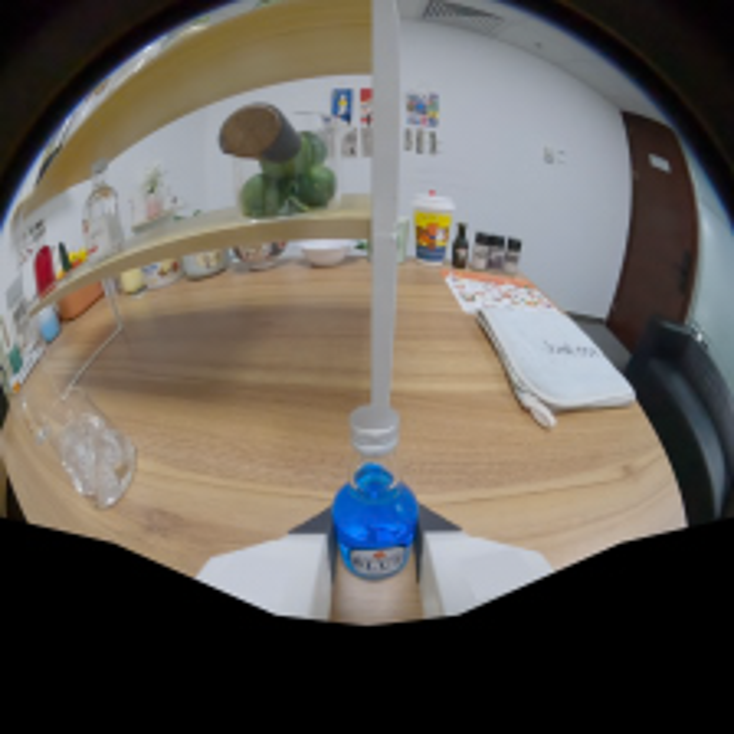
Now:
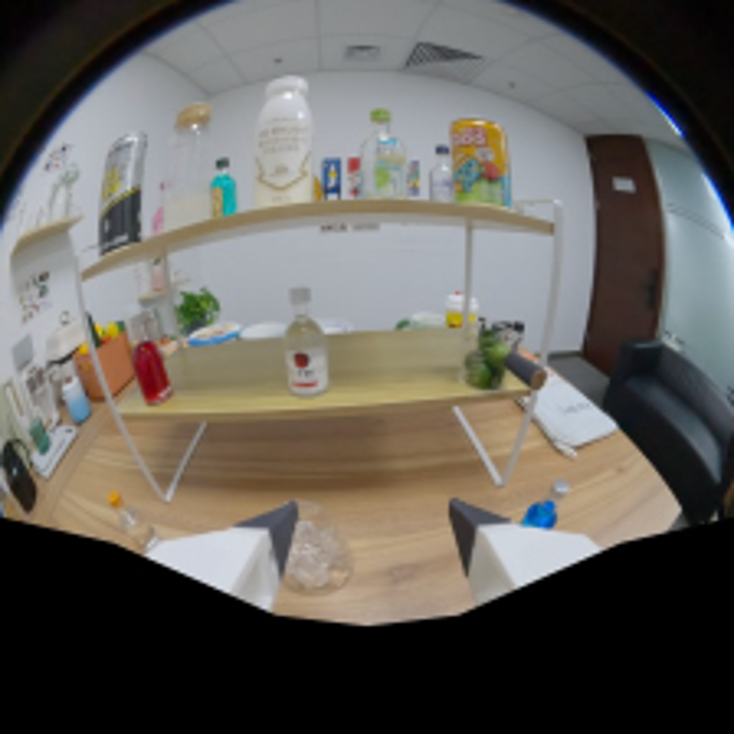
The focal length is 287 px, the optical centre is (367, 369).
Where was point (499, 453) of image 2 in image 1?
[411, 389]
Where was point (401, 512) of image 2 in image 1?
[206, 439]
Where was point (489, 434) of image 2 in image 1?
[411, 357]
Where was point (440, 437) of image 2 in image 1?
[331, 350]
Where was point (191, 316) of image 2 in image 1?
hidden
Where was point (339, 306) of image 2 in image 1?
hidden
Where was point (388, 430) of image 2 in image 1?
[270, 335]
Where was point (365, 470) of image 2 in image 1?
[209, 377]
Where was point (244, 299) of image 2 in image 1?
hidden
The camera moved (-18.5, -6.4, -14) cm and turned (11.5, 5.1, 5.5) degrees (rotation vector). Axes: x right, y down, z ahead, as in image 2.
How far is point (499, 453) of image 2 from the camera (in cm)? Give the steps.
Match in image 1: (411, 389)
Lens distortion: too large to triangulate
Estimated depth ≈ 39.9 cm
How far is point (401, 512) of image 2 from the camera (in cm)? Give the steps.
Match in image 1: (206, 439)
Lens distortion: too large to triangulate
Estimated depth ≈ 31.8 cm
